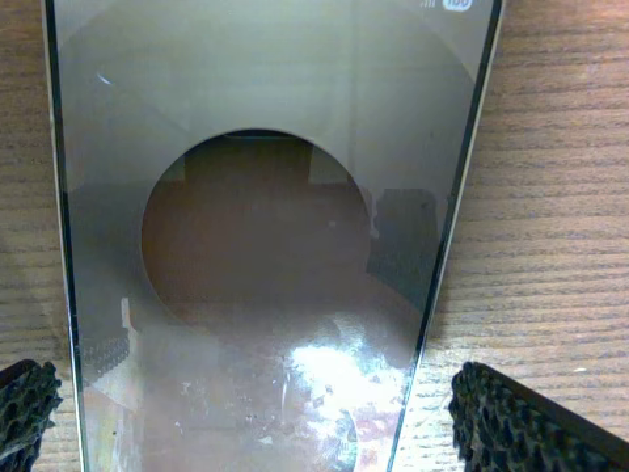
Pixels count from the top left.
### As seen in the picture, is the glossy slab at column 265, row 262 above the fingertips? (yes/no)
yes

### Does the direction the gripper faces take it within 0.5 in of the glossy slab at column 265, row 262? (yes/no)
no

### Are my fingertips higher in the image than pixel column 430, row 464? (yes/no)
yes

